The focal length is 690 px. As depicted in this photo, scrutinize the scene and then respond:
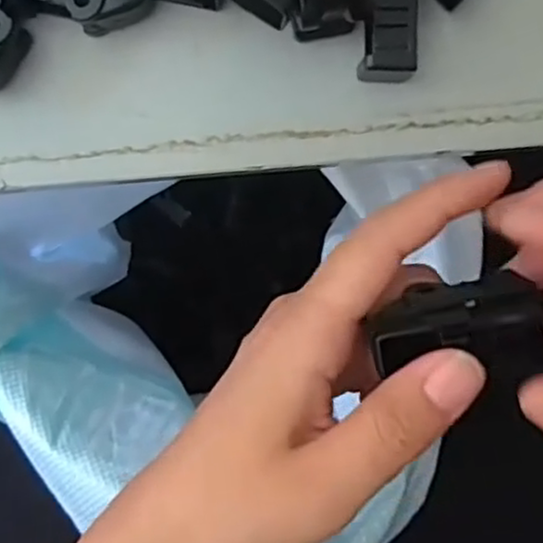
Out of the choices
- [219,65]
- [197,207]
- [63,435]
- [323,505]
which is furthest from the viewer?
[197,207]

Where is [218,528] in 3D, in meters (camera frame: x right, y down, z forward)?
(-0.016, 0.072, 0.206)

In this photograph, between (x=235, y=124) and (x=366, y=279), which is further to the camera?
(x=235, y=124)

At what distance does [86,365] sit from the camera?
372mm

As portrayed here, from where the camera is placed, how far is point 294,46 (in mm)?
246

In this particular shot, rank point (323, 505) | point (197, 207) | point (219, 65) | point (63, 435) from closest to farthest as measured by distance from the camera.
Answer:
point (323, 505)
point (219, 65)
point (63, 435)
point (197, 207)

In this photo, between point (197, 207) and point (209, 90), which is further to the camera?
point (197, 207)

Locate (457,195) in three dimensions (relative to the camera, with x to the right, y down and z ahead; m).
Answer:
(0.053, -0.022, 0.204)

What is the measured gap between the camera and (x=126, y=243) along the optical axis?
573 mm

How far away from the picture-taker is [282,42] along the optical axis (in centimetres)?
24.6

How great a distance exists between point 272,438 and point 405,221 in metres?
0.07

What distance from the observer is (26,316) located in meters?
0.37

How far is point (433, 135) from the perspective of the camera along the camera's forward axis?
0.25 metres

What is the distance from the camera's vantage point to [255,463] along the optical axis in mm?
202

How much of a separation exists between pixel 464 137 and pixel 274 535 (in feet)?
0.48

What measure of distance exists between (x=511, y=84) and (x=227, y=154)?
0.344 feet

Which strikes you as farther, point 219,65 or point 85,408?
point 85,408

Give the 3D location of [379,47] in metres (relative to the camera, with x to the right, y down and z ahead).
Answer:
(0.036, -0.075, 0.229)

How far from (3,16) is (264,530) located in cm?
18.2

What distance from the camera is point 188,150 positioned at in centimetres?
24.9

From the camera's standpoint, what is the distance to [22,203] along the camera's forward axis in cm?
41.7

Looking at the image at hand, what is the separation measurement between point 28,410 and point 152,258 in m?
0.25

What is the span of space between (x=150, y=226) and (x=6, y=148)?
32.2 cm
